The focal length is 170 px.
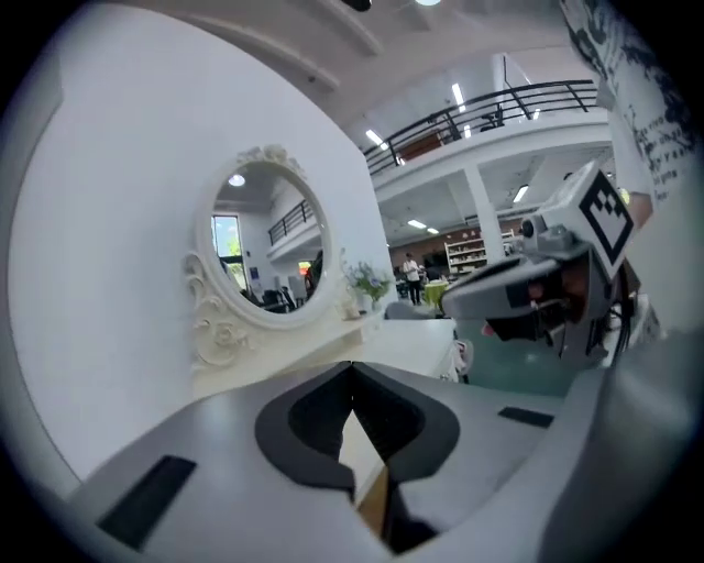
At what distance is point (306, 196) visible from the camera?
680 mm

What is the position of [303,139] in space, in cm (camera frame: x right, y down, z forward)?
(-24.5, -71.7, 66.7)

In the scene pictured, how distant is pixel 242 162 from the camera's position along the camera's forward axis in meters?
0.430

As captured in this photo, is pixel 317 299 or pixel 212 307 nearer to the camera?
pixel 212 307

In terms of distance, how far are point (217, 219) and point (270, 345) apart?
417 mm

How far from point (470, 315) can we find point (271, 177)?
0.751 meters

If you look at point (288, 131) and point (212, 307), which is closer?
point (212, 307)

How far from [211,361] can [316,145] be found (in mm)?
1050

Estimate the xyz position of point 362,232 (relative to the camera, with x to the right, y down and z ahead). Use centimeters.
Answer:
(6.5, -29.6, 98.1)

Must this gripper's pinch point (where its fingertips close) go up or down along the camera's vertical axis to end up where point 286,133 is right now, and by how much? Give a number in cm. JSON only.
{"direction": "up", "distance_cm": 73.4}

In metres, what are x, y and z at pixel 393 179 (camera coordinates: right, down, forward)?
(0.815, -2.002, 2.921)

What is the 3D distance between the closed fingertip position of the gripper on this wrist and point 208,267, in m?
0.463

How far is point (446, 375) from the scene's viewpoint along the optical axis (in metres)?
0.480

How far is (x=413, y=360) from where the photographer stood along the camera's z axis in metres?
0.464

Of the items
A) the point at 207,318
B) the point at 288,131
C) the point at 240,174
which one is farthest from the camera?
the point at 288,131

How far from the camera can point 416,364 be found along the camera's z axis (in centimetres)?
43.7

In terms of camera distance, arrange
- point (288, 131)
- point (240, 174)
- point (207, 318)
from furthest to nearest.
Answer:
point (288, 131) → point (240, 174) → point (207, 318)

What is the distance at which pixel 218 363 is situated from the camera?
0.344m

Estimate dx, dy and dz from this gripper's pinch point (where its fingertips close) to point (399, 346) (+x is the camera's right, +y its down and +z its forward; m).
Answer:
(0.168, 0.187, 0.461)

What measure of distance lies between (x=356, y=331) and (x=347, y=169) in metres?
0.989

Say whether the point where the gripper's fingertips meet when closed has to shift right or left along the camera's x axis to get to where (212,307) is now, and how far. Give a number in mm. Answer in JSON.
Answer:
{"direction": "left", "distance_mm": 370}

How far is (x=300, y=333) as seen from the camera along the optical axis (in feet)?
1.814

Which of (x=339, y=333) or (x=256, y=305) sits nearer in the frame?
(x=256, y=305)

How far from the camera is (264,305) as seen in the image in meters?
0.486

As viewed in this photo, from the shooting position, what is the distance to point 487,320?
14.0 centimetres

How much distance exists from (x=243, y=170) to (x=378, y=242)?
36.19 inches

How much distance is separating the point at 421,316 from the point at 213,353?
1189 mm
